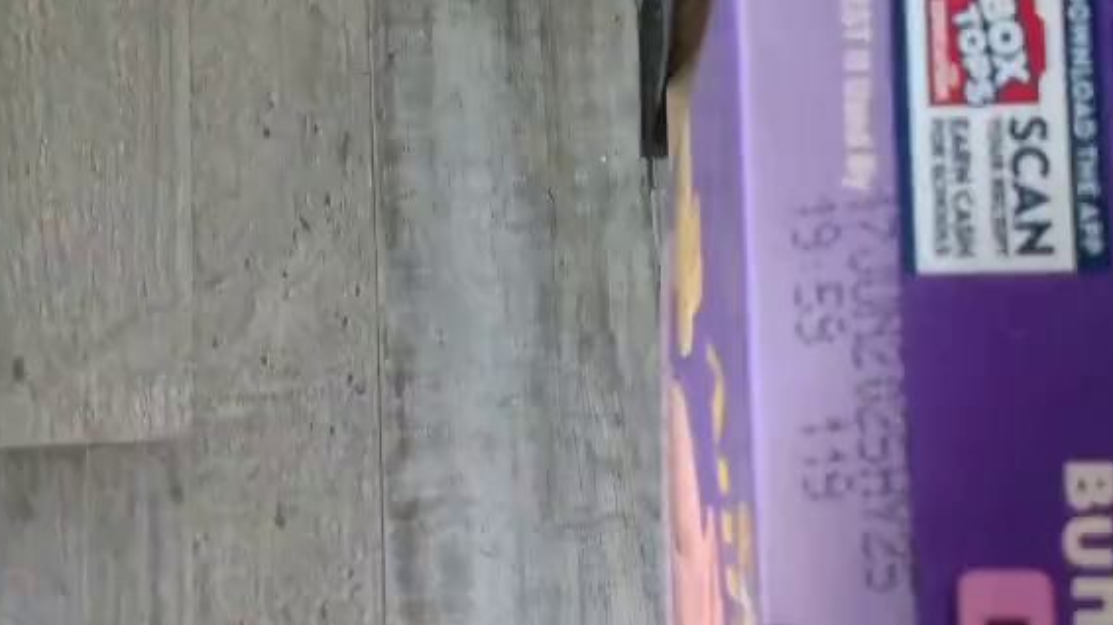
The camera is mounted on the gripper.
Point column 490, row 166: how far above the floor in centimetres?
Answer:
0.0
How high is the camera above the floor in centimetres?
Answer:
37.0
